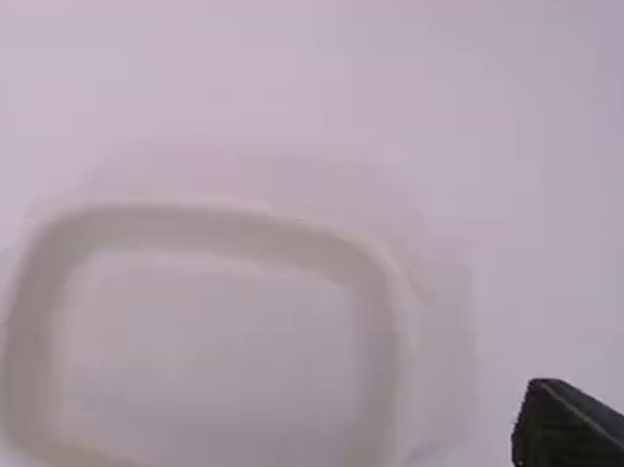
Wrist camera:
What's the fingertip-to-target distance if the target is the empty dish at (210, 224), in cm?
25.1
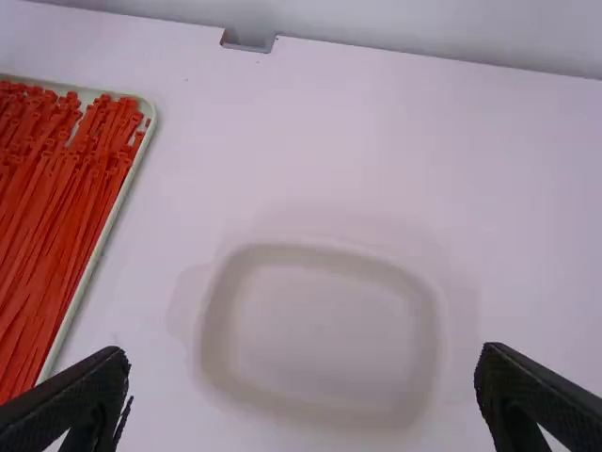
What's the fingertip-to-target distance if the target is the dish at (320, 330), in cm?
22.8
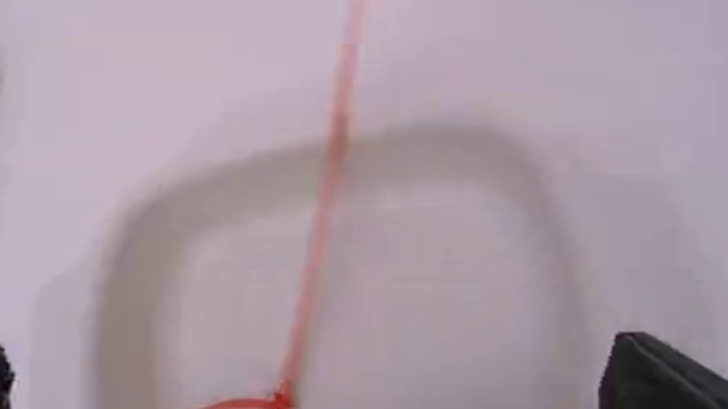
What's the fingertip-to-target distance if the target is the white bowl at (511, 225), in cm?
18.1
